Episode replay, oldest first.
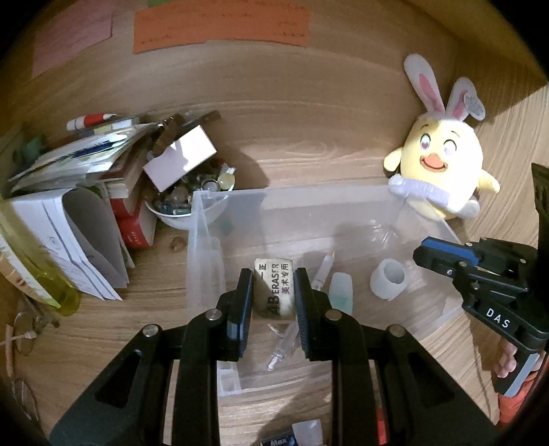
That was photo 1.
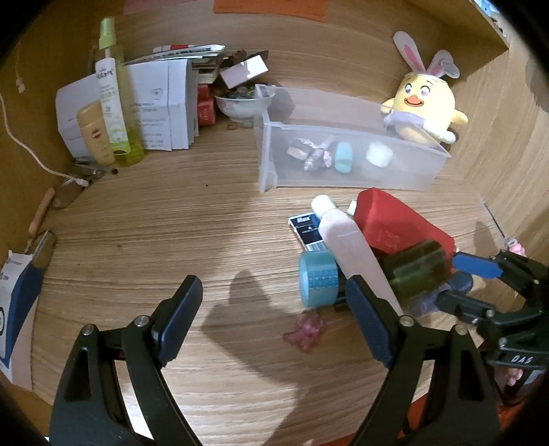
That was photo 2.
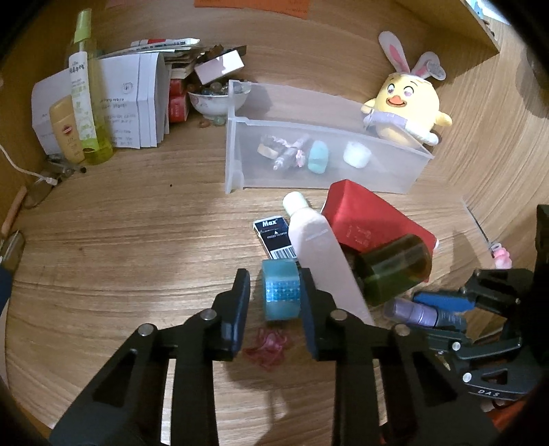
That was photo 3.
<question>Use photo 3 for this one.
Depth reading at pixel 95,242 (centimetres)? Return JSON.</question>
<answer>{"value_cm": 13.7}</answer>
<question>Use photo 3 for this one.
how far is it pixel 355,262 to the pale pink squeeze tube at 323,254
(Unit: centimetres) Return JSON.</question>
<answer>{"value_cm": 2.8}</answer>
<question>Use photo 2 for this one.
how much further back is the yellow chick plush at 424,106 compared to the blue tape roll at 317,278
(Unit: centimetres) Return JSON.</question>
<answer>{"value_cm": 17.3}</answer>
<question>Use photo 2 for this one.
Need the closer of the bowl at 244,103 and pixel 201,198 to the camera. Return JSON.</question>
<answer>{"value": "pixel 201,198"}</answer>
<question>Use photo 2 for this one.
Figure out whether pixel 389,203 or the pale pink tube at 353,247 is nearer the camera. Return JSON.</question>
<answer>{"value": "pale pink tube at 353,247"}</answer>
